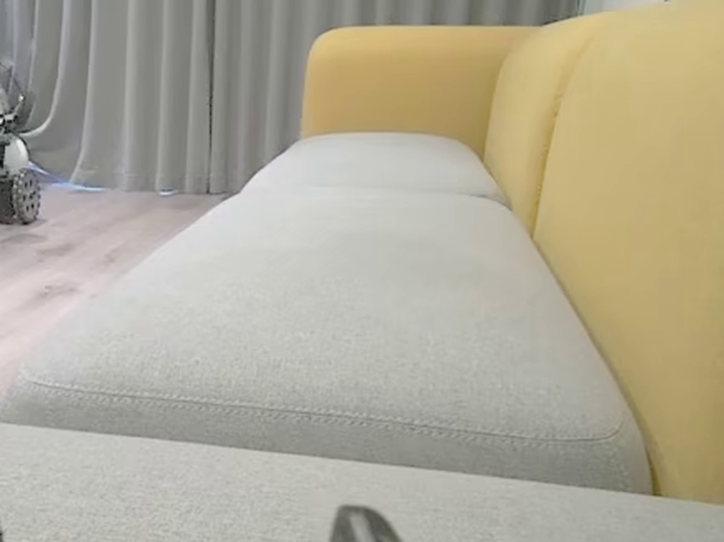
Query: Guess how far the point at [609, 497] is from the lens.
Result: ~0.46 m
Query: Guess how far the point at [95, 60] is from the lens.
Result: ~3.56 m
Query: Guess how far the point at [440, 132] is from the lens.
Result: ~2.60 m
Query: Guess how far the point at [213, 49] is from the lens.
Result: ~3.52 m
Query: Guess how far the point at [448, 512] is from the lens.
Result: ~0.42 m
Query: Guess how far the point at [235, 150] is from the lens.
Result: ~3.59 m
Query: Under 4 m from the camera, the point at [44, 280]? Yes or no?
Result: yes
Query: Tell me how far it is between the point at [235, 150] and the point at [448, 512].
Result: ~3.28 m
